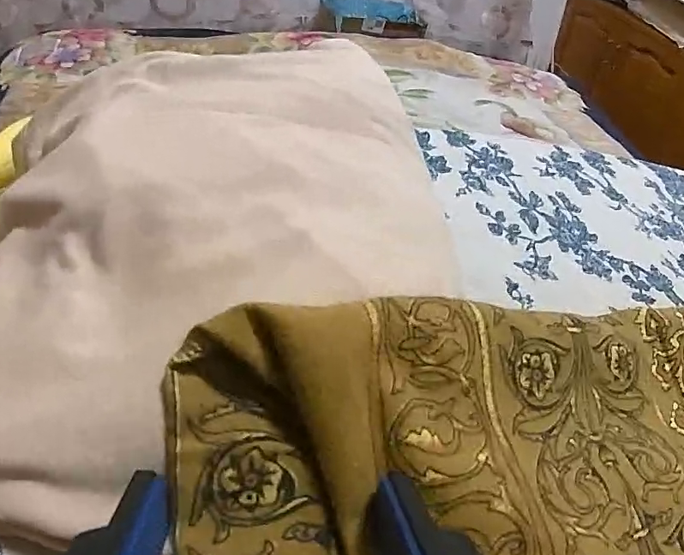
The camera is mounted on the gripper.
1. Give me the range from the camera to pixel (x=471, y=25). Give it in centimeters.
Close to 191.2 cm.
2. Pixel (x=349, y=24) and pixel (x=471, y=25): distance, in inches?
I get 22.0 in.
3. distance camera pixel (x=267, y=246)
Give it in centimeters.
15.6 cm or so.
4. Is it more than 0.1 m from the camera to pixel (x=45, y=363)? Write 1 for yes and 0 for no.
1
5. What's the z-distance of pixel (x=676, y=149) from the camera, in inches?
It's about 58.6 in away.
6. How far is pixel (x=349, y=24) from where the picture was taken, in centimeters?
Estimated at 169.1 cm.
